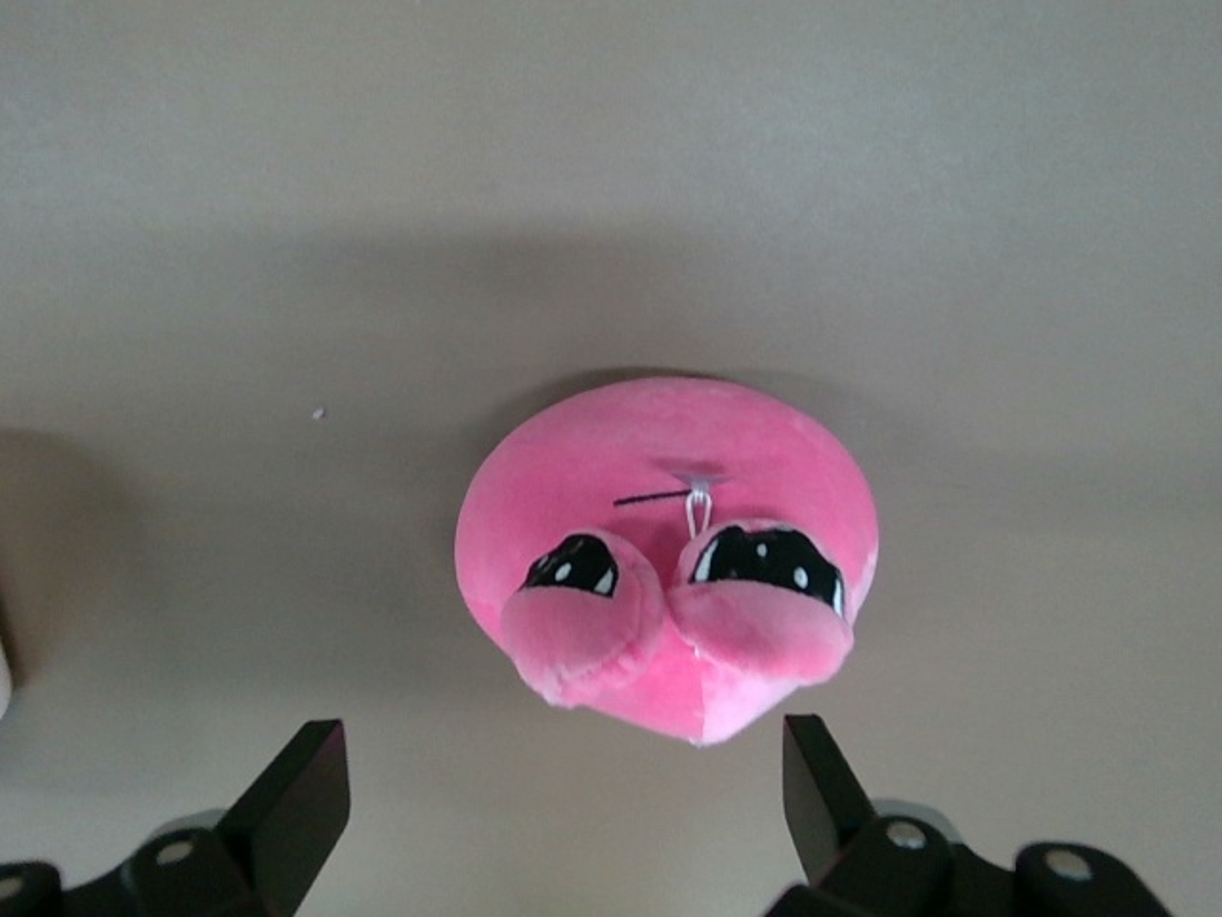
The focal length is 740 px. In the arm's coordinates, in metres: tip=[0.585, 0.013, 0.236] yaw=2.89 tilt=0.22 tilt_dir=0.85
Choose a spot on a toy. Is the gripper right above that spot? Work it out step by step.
Toy: pixel (669, 554)
Where the gripper would land: (599, 592)
Error right in the picture: about 0.021 m
Error up in the picture: about -0.001 m
Picture right, in the arm's axes = (cos(yaw), sin(yaw)) = (cos(2.89), sin(2.89)) = (-0.969, 0.249)
Picture up, in the arm's axes = (-sin(yaw), cos(yaw)) = (-0.249, -0.969)
Move = error right * picture right + error up * picture up = 0.021 * (-0.969, 0.249) + (-0.001) * (-0.249, -0.969) = (-0.020, 0.006) m
Target = tip + move = (0.585, 0.013) + (-0.020, 0.006) = (0.565, 0.019) m
Length of the move = sqrt((-0.020)^2 + 0.006^2) = 0.021 m
Lined up (within 0.02 m)? 0.021 >= 0.02, so no
